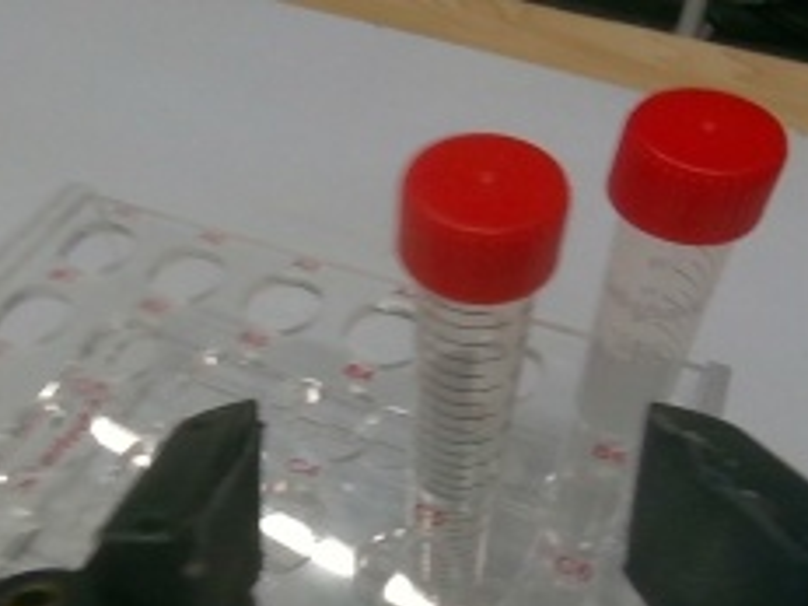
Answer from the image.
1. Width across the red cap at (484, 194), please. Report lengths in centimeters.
Around 1.9 cm across.
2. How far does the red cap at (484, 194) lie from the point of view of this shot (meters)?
Somewhere near 0.089 m.
